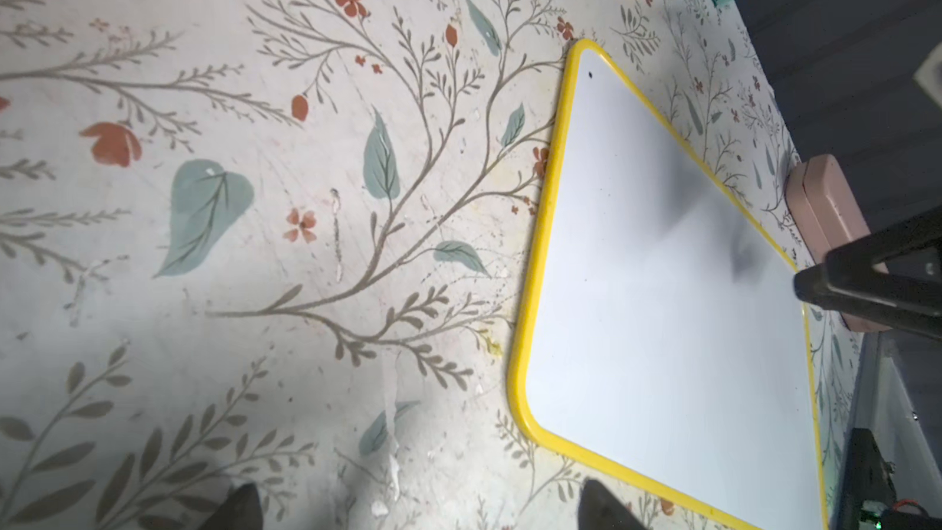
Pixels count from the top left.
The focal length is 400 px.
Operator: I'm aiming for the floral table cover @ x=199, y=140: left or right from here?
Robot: left
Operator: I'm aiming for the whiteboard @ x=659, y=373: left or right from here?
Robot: right
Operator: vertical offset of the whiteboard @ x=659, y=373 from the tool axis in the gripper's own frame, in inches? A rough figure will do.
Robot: Go 2 in down.
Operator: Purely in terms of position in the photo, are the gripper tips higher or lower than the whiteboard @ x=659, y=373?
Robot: The gripper tips are lower in the photo.
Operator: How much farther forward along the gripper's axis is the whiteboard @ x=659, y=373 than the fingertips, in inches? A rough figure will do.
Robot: Something like 4 in.
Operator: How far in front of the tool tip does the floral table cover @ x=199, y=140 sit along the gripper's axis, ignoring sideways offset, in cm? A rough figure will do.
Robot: 5 cm along the approach axis.
